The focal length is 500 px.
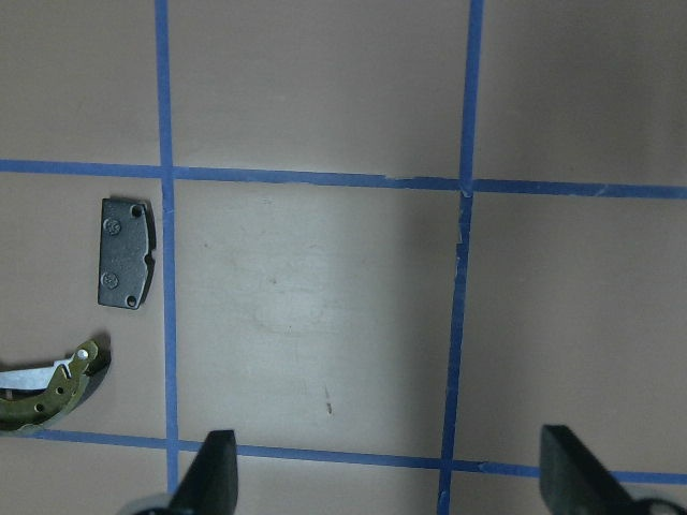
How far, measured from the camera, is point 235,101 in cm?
39.1

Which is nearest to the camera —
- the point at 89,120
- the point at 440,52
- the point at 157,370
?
the point at 440,52

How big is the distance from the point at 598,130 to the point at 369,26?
0.19 meters

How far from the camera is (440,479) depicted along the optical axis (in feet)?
1.42

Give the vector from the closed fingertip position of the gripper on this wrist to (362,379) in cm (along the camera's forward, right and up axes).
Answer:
(26.1, 0.1, -4.4)

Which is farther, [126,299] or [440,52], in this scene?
[126,299]

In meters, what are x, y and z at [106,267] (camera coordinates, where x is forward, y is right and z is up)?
(0.408, -0.196, -0.007)

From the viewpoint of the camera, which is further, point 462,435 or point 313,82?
point 462,435

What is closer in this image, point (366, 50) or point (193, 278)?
point (366, 50)

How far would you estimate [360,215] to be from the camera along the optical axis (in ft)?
1.31

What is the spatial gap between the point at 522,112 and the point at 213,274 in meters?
0.28

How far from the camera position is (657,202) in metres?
0.38

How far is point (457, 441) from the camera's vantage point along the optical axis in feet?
1.39

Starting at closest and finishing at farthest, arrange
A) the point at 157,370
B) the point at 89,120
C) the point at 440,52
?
1. the point at 440,52
2. the point at 89,120
3. the point at 157,370

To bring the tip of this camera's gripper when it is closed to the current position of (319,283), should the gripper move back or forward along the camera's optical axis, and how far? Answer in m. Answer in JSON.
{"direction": "forward", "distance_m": 0.250}

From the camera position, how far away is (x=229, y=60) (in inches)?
15.20

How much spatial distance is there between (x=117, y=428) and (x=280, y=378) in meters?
0.16

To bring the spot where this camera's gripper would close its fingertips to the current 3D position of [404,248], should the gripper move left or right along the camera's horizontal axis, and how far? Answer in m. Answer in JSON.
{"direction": "right", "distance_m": 0.034}

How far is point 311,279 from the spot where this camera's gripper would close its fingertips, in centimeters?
25.6

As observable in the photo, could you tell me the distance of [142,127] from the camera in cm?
39.9

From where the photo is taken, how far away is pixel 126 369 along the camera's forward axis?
433 mm

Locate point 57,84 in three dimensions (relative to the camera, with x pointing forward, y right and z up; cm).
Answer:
(39.8, -23.1, 14.1)

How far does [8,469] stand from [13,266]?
193 mm

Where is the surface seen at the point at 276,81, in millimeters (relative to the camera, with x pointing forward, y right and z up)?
(386, -54, 139)

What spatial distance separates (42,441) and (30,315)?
0.387 feet

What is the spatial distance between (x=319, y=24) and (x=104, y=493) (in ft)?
1.47

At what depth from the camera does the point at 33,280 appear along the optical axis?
1.395 feet
